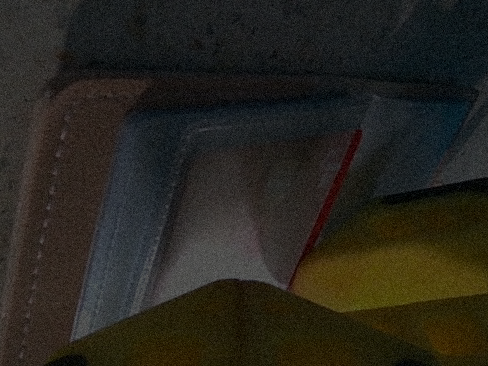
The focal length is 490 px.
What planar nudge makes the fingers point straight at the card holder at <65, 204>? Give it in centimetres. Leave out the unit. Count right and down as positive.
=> (-2.6, -3.0)
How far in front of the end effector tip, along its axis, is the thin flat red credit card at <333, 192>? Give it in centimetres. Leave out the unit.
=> 3.5
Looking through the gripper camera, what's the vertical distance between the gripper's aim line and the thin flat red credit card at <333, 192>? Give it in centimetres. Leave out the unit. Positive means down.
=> -0.3
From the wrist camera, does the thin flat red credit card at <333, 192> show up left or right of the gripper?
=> right
